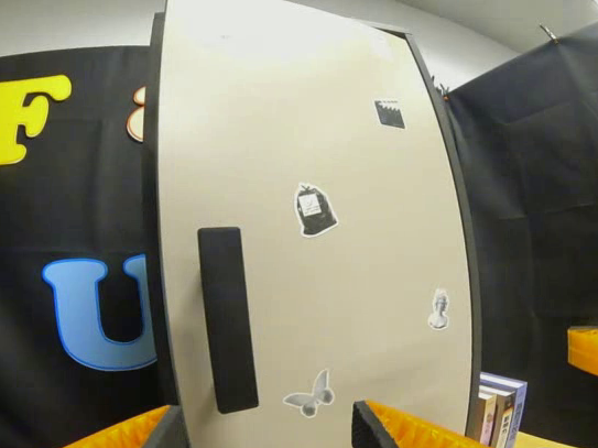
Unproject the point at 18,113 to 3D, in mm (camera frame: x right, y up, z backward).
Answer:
(-759, 367, -701)

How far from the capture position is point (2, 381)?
1.747 ft

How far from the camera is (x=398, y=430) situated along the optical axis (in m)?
0.112

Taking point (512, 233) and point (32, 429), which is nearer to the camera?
point (32, 429)

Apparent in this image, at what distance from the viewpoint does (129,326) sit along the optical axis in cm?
70.0

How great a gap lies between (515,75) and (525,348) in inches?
38.29

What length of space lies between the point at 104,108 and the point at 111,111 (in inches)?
1.09

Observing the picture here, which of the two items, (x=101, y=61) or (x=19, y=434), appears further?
(x=101, y=61)

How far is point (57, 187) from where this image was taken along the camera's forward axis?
714 millimetres

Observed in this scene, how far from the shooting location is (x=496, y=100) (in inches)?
39.18

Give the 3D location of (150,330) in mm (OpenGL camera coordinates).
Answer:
(-335, -276, -715)

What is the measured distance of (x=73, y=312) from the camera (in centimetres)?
65.7

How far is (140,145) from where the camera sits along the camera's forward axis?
2.716 feet

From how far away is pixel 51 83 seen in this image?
75.9 centimetres

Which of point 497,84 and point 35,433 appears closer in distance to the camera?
point 35,433

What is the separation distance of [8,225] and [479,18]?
2.428 m

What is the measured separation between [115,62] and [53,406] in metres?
1.093

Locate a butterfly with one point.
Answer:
(311, 400)
